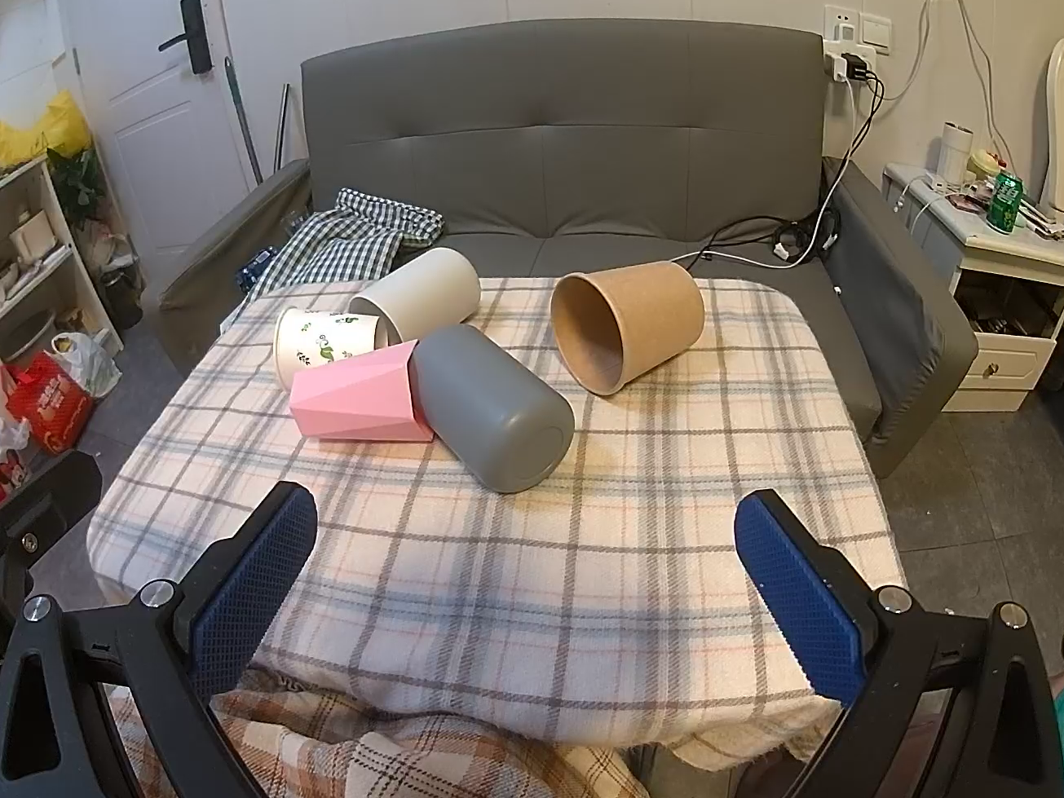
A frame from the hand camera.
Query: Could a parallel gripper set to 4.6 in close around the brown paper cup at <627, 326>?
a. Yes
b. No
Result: a
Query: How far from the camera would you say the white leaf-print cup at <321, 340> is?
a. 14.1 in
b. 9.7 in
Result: a
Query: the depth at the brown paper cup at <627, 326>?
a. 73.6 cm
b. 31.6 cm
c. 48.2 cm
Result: b
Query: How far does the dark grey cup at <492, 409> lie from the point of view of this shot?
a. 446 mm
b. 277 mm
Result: b
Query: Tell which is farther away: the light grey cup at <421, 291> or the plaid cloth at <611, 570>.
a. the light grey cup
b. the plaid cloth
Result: a
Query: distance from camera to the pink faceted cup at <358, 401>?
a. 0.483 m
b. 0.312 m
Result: b
